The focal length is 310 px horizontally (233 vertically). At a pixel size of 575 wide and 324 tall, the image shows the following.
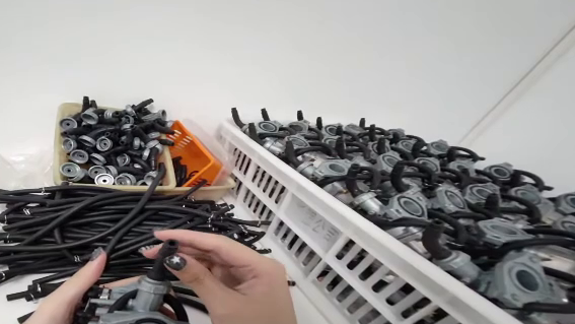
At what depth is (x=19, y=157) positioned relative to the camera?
1.317 ft

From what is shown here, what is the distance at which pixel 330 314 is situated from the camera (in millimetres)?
335

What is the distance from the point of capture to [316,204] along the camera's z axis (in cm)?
35.8

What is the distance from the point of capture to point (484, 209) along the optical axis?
0.421 meters

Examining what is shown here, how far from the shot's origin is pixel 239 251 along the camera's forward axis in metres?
0.191

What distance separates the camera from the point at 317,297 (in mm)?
351

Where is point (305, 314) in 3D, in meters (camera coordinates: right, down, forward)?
(0.023, 0.216, 0.337)

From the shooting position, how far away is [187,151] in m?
0.540

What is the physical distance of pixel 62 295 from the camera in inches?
6.05

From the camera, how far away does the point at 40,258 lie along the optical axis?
0.774 ft
